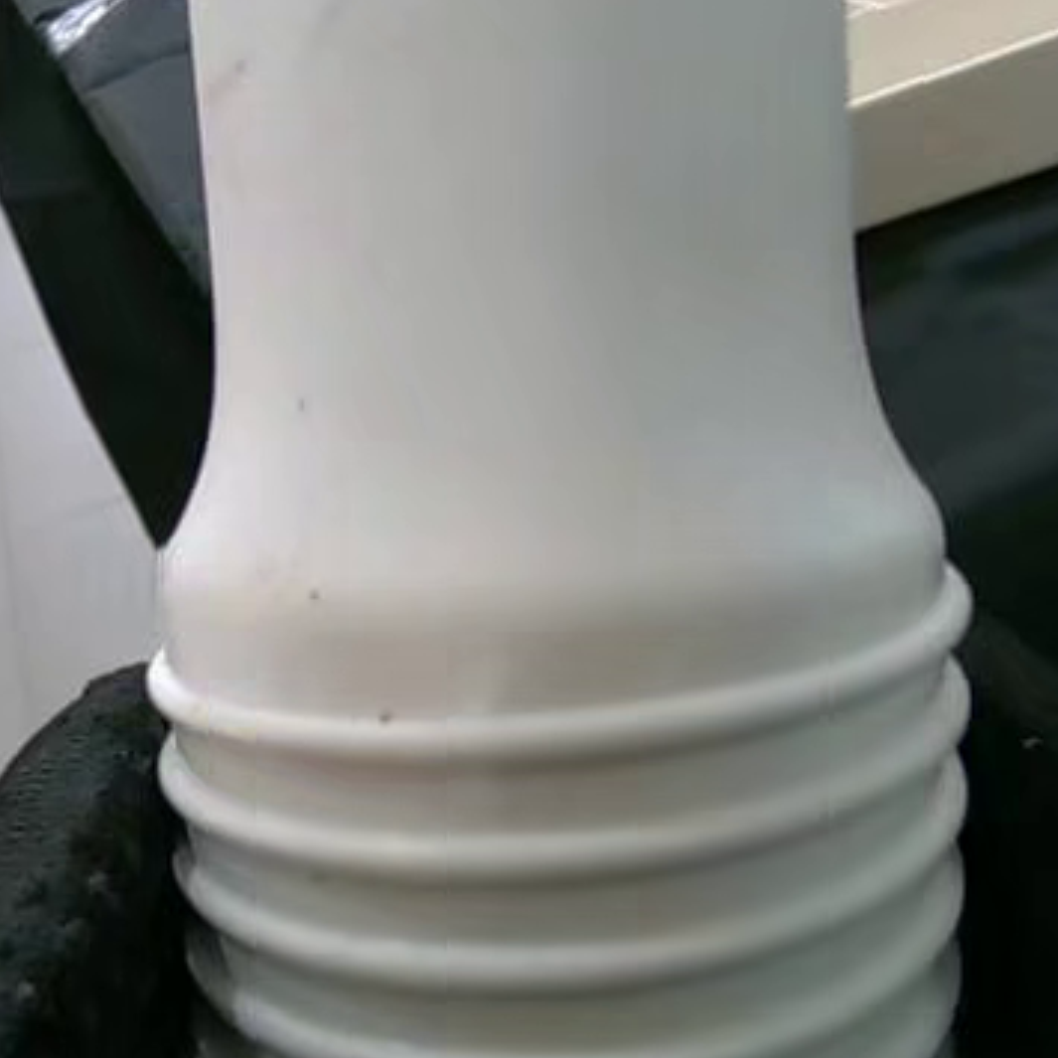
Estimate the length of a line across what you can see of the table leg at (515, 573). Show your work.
Actual size ≈ 4.7 cm
Opposite edges: (162, 573), (958, 573)
Size in pixels = 958 − 162 = 796 px
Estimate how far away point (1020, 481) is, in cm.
23.2
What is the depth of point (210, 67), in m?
0.068
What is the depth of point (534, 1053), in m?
0.063
